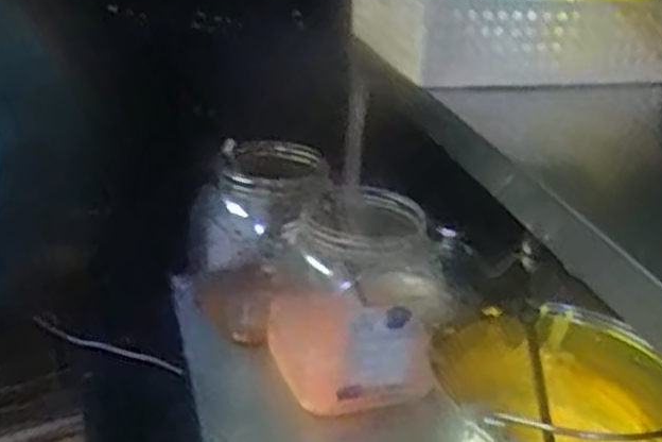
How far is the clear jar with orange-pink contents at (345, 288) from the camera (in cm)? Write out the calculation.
Edge pixels: (360, 186), (358, 412)
True size ≈ 22.1 cm
Size in the image = sqrt((360 - 358)^2 + (412 - 186)^2) = 226 px
Focal length ≈ 850 px
Distance from the camera = focal length * true size / size in the image = 850 * 22.1 / 226 = 83.1 cm
